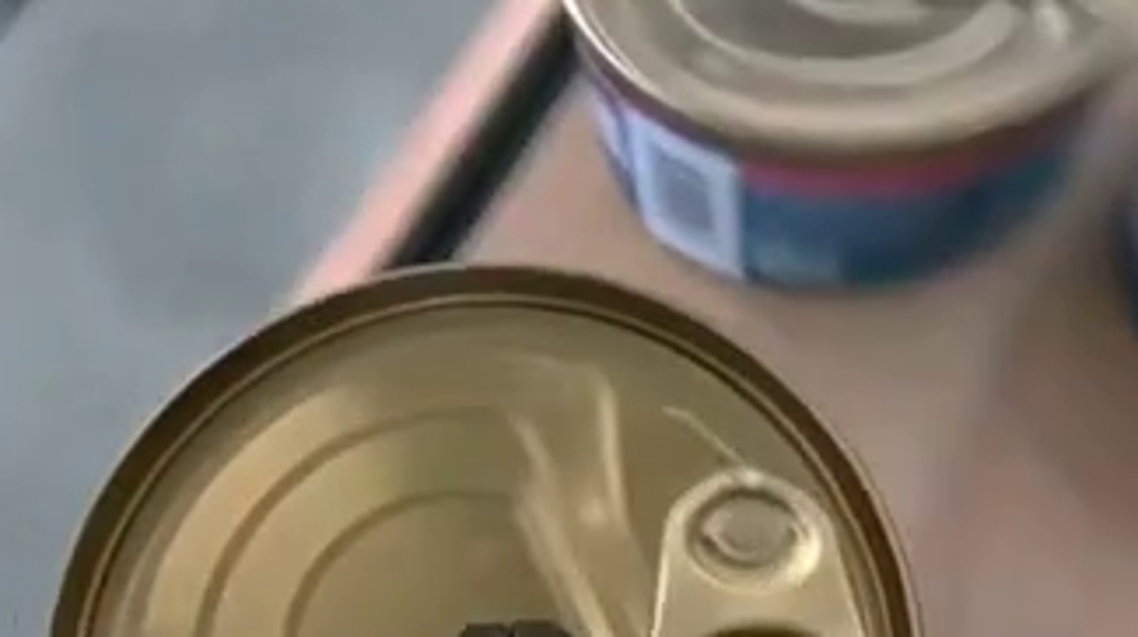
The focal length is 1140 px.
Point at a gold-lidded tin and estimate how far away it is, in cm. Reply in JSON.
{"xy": [484, 442], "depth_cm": 12.7}
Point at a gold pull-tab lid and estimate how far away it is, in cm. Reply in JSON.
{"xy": [754, 561], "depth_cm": 11.4}
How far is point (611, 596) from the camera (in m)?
0.12
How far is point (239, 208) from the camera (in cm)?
147.7
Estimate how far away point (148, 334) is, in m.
1.43
